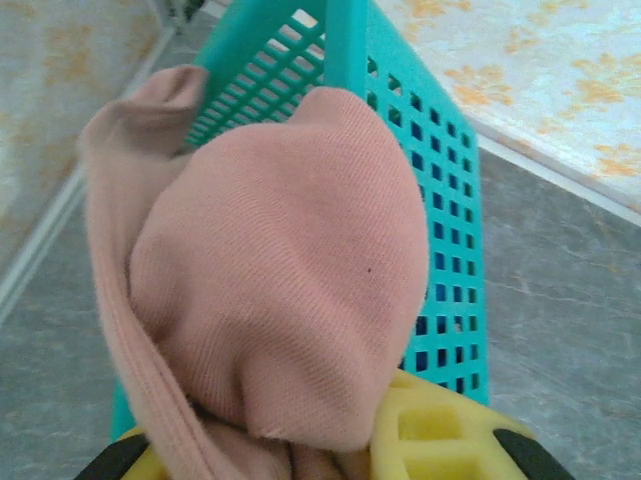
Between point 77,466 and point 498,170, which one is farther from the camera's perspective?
point 498,170

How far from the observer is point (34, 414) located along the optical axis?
29.4cm

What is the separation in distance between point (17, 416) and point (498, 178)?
0.436 meters

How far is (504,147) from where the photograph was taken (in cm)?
36.1

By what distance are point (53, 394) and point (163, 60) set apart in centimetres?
30.2

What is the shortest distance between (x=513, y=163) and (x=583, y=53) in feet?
0.371

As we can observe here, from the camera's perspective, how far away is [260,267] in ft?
0.209

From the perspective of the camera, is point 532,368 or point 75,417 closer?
point 75,417

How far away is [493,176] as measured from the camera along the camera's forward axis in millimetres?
355

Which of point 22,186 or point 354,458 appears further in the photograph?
point 22,186

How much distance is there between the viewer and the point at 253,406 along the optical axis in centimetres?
6.6

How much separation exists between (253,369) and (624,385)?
1.302ft

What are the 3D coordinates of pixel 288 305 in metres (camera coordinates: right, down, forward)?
(-0.004, 0.010, 0.062)

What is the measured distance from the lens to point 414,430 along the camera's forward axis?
7.2cm

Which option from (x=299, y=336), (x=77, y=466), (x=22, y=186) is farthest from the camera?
(x=22, y=186)

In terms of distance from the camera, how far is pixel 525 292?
34.0cm

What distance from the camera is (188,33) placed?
1.204ft

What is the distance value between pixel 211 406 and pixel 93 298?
29.1 centimetres

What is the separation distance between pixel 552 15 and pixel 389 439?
0.289 m

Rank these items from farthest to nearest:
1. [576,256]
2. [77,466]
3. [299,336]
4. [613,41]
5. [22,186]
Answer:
1. [576,256]
2. [22,186]
3. [77,466]
4. [613,41]
5. [299,336]

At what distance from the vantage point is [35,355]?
0.301m

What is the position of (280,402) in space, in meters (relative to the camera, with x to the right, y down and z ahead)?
(-0.006, 0.026, 0.064)

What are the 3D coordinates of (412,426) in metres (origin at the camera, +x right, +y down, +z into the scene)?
(0.018, 0.034, 0.071)
